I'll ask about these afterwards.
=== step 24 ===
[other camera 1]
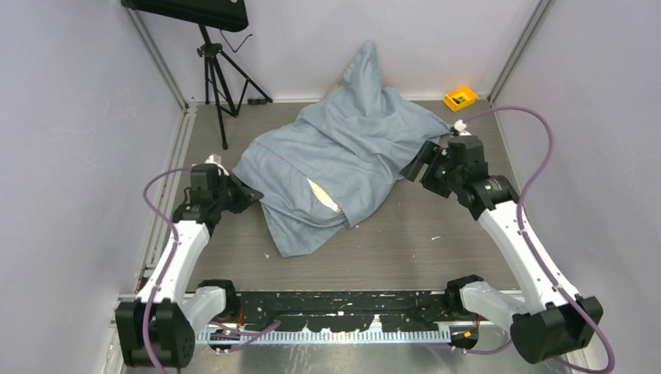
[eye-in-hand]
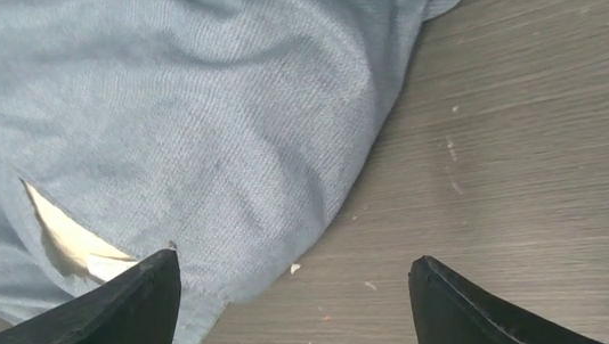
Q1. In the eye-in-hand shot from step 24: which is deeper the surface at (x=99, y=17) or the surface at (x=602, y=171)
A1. The surface at (x=99, y=17).

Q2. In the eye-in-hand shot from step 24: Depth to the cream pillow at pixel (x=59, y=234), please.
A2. 371 millimeters.

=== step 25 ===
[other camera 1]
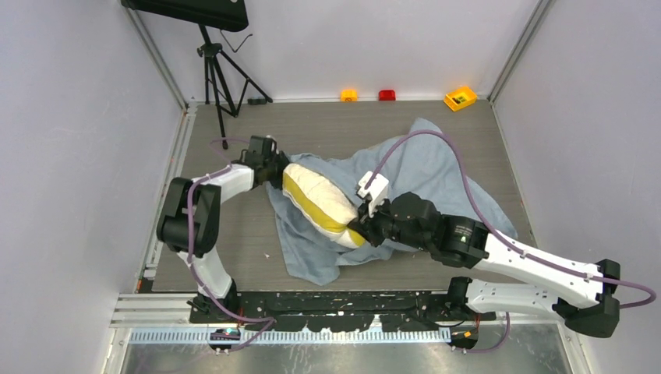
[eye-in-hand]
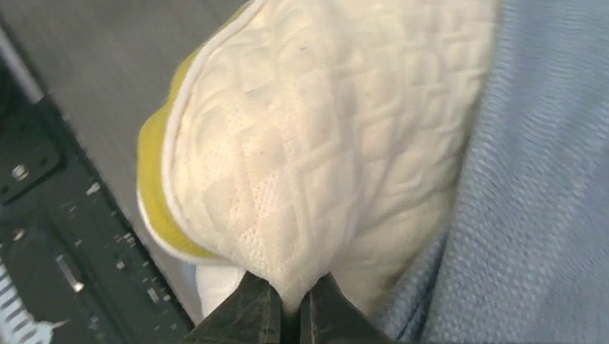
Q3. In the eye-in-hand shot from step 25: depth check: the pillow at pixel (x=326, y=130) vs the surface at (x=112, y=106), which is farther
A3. The surface at (x=112, y=106).

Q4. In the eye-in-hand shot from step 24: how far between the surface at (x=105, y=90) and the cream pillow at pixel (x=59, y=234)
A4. 124 millimeters.

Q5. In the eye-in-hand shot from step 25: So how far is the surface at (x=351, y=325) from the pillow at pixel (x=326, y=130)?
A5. 52 millimeters.

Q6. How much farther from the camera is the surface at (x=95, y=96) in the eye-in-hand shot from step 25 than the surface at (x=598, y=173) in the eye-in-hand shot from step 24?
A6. 160 millimeters.

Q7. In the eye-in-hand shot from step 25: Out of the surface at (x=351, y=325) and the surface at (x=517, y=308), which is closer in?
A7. The surface at (x=351, y=325).

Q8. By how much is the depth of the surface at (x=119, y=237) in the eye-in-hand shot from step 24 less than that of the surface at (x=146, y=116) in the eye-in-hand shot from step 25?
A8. 82 millimeters.

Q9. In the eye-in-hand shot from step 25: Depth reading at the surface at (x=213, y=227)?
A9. 117 millimeters.

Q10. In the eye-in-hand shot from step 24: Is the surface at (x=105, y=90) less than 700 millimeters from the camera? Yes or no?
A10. Yes.

